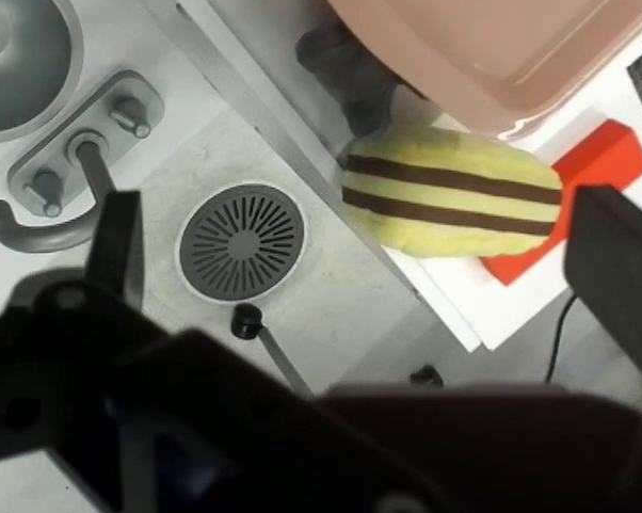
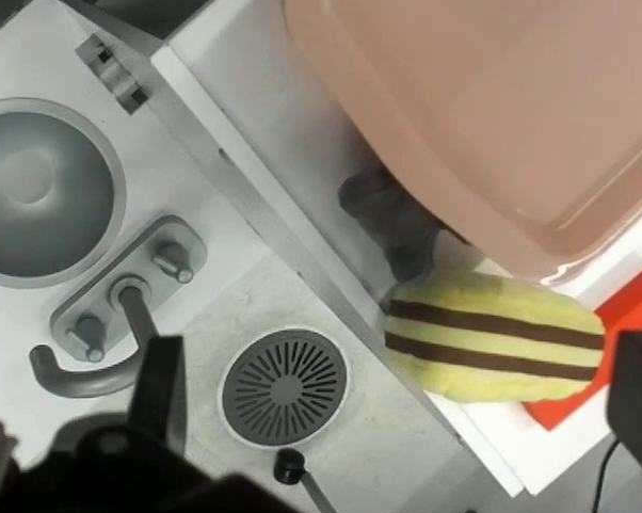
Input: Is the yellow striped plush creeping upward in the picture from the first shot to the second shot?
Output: no
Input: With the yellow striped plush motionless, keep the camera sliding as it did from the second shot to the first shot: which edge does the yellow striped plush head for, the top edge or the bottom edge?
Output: the top edge
